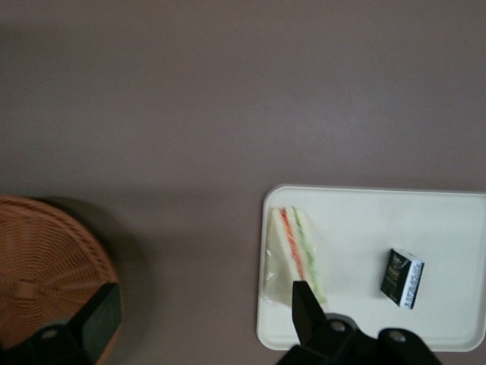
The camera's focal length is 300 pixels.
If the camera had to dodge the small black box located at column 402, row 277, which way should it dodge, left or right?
left
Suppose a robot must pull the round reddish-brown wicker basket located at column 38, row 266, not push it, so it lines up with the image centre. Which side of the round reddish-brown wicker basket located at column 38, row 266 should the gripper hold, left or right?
right
